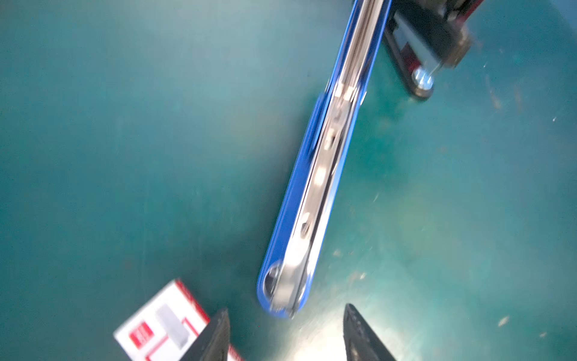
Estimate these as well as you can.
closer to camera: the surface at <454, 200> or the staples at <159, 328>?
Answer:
the staples at <159, 328>
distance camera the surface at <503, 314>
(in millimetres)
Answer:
178 millimetres
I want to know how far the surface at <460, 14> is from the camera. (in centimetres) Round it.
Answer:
18 centimetres
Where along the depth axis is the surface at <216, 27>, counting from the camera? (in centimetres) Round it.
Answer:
21 centimetres
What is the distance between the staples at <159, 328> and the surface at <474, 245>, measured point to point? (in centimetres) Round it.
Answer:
27 centimetres
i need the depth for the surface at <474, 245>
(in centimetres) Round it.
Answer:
19 centimetres
